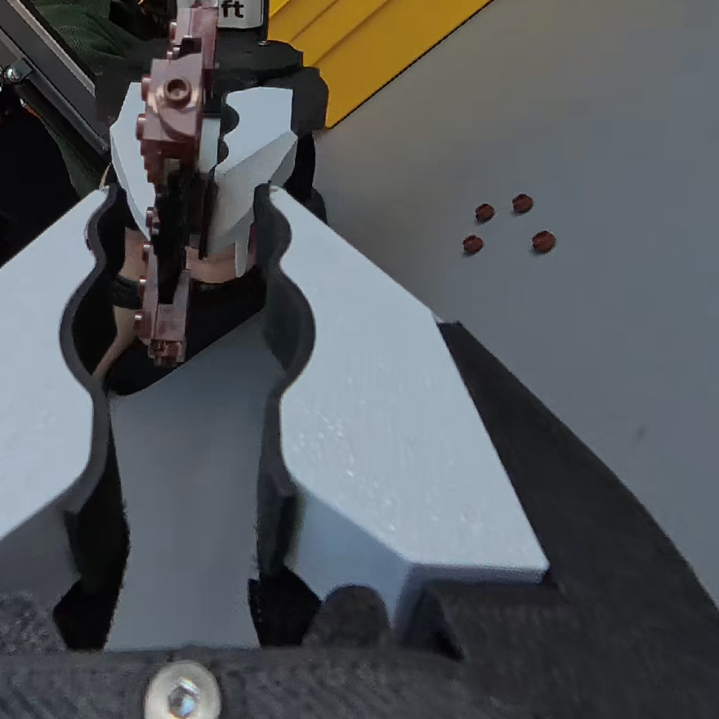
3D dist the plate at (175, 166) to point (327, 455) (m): 0.08
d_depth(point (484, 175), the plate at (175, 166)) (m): 0.20
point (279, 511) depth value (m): 0.08
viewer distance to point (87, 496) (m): 0.07
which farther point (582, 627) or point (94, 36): point (94, 36)
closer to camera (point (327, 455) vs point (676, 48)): point (327, 455)
